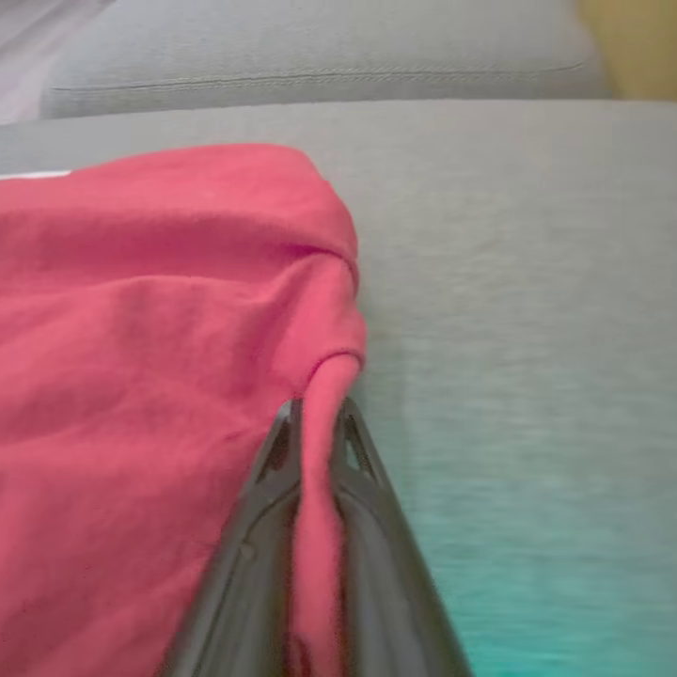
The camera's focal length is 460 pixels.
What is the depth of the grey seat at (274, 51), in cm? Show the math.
Actual size ≈ 52.4 cm
Edge pixels: (59, 59), (591, 40)
Apparent size = √((591 - 59)² + (59 - 40)²) = 532 px
Distance = focal length · actual size / apparent size = 460 · 52.4 / 532 = 45.3 cm
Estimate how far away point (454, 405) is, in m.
0.127
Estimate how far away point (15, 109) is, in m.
1.281
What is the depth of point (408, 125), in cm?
24.2
